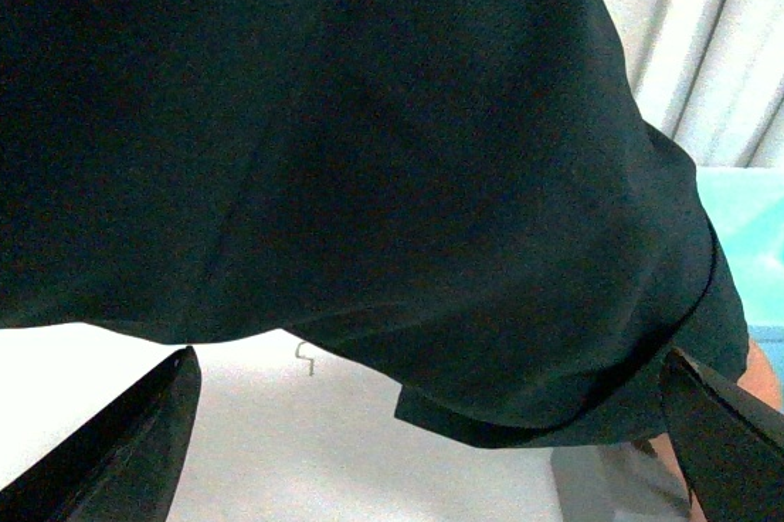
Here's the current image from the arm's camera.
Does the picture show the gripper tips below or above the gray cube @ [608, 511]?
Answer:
Above
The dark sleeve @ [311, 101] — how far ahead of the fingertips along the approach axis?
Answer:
Roughly 0.5 centimeters
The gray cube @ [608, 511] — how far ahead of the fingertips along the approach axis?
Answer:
Roughly 9.7 centimeters
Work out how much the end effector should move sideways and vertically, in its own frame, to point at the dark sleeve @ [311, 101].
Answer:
Left 1.7 centimeters / up 4.5 centimeters
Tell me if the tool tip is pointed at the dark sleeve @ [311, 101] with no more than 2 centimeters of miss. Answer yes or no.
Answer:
No
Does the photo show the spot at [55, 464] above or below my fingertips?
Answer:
Below
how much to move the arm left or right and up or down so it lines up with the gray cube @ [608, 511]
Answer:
Right 11.3 centimeters / down 19.2 centimeters
